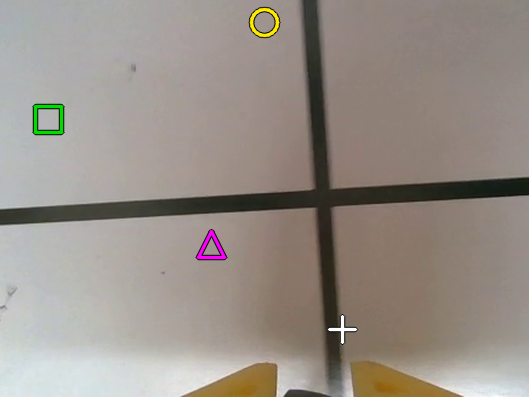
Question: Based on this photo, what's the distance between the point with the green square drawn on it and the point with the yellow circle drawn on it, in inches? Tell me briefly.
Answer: I get 2.2 inches.

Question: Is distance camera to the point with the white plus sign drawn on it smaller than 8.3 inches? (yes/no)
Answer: yes

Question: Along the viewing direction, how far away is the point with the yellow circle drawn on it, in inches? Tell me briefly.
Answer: 4.1 inches or so.

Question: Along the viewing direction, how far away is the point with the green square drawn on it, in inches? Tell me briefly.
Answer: Roughly 4.6 inches.

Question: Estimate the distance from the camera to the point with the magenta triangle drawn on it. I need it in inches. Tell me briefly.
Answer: Roughly 4.4 inches from the viewpoint.

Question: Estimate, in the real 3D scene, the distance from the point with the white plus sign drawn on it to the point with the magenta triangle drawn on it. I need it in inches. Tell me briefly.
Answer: It's about 1.4 inches.

